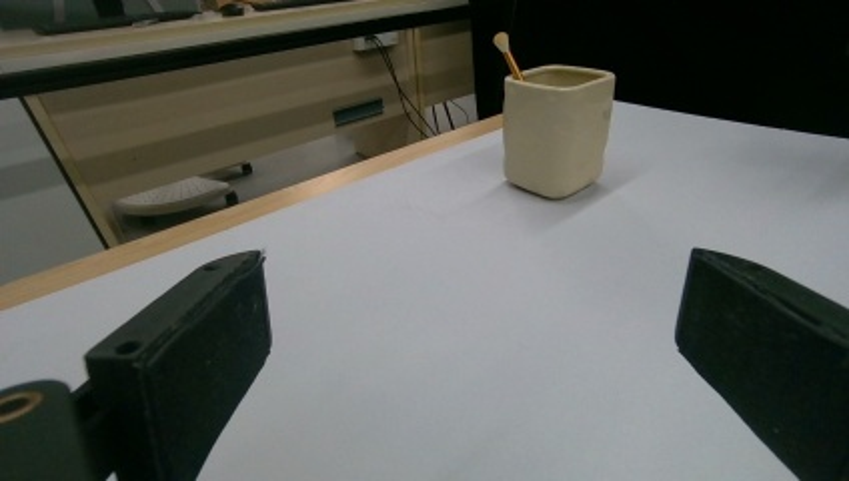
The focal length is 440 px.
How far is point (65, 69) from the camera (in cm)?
86.9
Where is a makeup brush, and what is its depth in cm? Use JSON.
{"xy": [503, 41], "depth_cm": 39.4}
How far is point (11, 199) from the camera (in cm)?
110.3
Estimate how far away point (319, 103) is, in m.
1.51
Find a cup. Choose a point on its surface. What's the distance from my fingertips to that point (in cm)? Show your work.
Where the fingertips would meet: at (462, 269), depth ≈ 11.4 cm
Cup: at (557, 105), depth ≈ 36.8 cm
Forward = object depth − fingertip depth = 36.8 − 11.4 = 25.4 cm
Right of the fingertips ≈ 10.3 cm
Down from the fingertips ≈ -12.2 cm
Straight-line distance = √(forward² + right² + down²) = √(25.4² + 10.3² + (-12.2)²) = 30.0 cm
